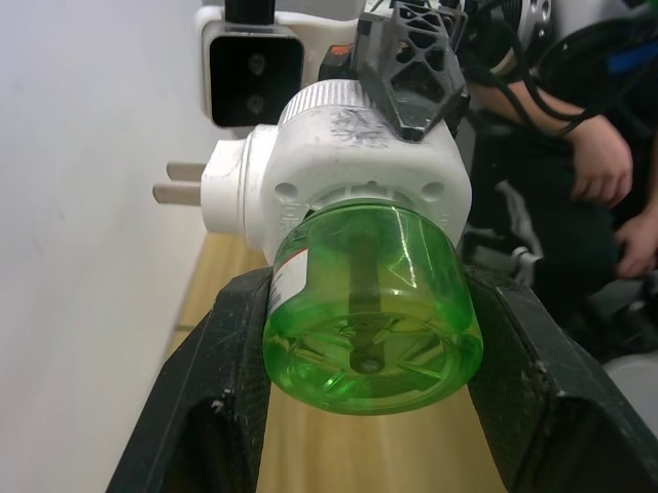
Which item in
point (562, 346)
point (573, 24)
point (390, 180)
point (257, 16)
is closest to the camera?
point (562, 346)

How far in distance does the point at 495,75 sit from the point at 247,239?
239 millimetres

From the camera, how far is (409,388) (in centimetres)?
8.1

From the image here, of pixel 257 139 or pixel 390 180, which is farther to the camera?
pixel 257 139

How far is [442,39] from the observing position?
0.350 ft

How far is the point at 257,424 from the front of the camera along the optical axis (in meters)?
0.069

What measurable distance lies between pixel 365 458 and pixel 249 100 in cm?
25.7

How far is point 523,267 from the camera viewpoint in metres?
0.923

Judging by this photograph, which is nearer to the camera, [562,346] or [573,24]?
[562,346]

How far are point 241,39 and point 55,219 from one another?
0.532 feet

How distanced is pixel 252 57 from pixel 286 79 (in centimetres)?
1.7

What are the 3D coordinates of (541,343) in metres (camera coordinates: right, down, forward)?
(0.033, 0.015, 0.063)

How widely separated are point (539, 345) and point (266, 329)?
4.6cm

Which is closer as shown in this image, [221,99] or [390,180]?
[390,180]

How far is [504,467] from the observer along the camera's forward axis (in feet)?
0.226

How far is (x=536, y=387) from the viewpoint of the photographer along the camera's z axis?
5.9 centimetres

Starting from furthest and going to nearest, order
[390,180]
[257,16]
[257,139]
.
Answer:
[257,16] → [257,139] → [390,180]

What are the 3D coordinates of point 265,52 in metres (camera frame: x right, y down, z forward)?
(-0.025, -0.078, 0.163)

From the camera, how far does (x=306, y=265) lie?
0.252 ft

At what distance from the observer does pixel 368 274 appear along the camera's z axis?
7.0cm

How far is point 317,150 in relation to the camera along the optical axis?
8.5cm

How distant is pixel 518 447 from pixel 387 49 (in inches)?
3.75

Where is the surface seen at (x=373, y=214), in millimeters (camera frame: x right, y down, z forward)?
(9, -6, 82)
